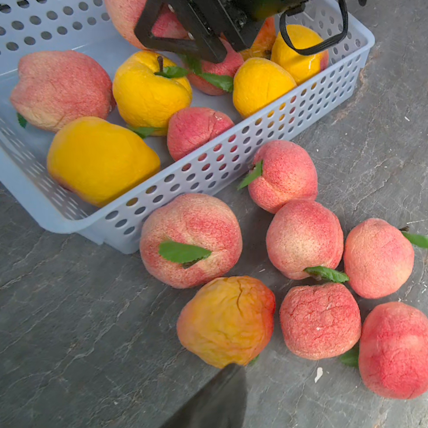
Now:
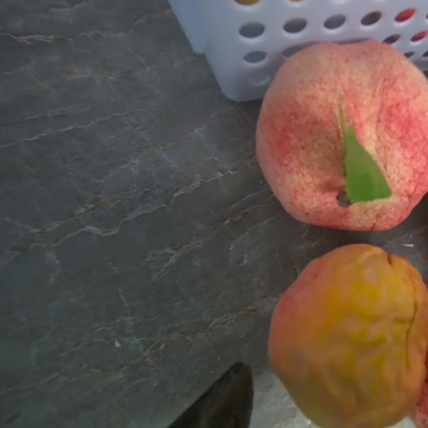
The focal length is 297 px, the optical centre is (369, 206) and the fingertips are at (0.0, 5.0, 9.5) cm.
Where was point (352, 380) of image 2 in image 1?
[217, 330]
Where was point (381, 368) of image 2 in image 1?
[229, 320]
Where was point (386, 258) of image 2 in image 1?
[224, 279]
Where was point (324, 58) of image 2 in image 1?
[156, 217]
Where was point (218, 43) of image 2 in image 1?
[108, 235]
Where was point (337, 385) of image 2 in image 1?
[211, 335]
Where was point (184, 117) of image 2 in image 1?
[107, 276]
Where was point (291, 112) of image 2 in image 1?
[149, 245]
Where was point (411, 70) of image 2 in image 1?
[195, 201]
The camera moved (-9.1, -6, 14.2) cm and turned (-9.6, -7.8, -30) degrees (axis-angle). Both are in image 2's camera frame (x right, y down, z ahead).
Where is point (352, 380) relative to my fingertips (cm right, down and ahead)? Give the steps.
In image 1: (217, 330)
Lens distortion: small
Without the rotation = (217, 330) rotated by (9.6, 7.8, 30) degrees = (242, 199)
Disparity in y = 199 − 380 = -181 px
Pixels from centre = 199 − 206 = -7 px
Depth = (focal length × move down − pixels from centre × move ahead) ÷ disparity = (297 × (-6) − (-7) × 14.2) ÷ (-181) = (-1782 − (-99.4)) ÷ (-181) = -1682.6 ÷ (-181) = 9.3 cm
Right of the camera ≈ -0.5 cm
Down from the camera ≈ 5.1 cm
Offset = (right, down, depth) − fingertips = (-0.5, 5.1, 9.3) − (0.0, 5.0, 9.5) = (-0.5, 0.1, -0.2) cm
If I closed now, would that point be between the fingertips? yes
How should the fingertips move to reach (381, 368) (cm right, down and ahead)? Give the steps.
In image 1: (229, 320)
Lens distortion: small
Without the rotation = (229, 320) rotated by (9.6, 7.8, 30) degrees = (255, 196)
Disparity in y = 196 − 368 = -172 px
Pixels from centre = 196 − 206 = -10 px
Depth = (focal length × move down − pixels from centre × move ahead) ÷ disparity = (297 × (-6) − (-10) × 14.2) ÷ (-172) = (-1782 − (-142)) ÷ (-172) = -1640 ÷ (-172) = 9.5 cm
Right of the camera ≈ 0.4 cm
Down from the camera ≈ 4.9 cm
Offset = (right, down, depth) − fingertips = (0.4, 4.9, 9.5) − (0.0, 5.0, 9.5) = (0.4, -0.1, 0.0) cm
If I closed now, would that point be between the fingertips? yes
